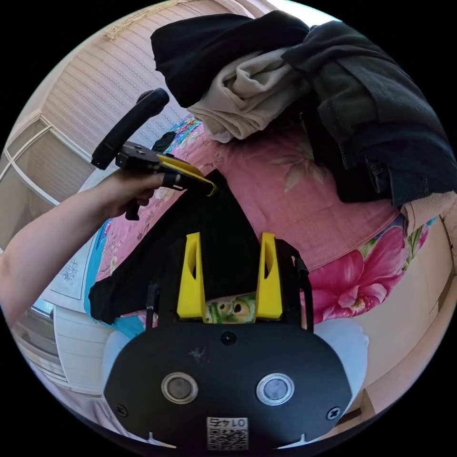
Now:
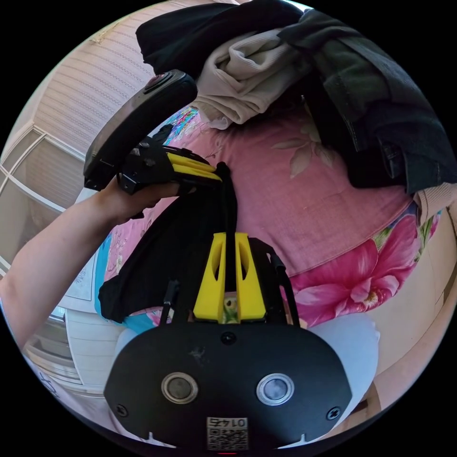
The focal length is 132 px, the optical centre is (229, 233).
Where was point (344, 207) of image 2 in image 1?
[332, 220]
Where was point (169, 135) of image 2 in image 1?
[172, 143]
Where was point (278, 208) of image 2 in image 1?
[271, 219]
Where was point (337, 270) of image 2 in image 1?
[324, 277]
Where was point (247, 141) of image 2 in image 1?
[246, 155]
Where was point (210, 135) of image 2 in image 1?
[211, 147]
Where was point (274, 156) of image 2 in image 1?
[270, 172]
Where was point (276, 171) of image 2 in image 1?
[271, 185]
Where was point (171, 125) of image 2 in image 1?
[174, 133]
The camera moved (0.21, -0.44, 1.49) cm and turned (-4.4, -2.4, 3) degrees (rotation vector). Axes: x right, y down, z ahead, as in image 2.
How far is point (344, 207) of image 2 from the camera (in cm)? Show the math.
In image 1: (332, 220)
Lens distortion: too large to triangulate
Depth ≈ 12.9 cm
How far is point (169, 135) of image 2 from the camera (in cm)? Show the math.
In image 1: (172, 143)
Lens distortion: too large to triangulate
Depth ≈ 81.1 cm
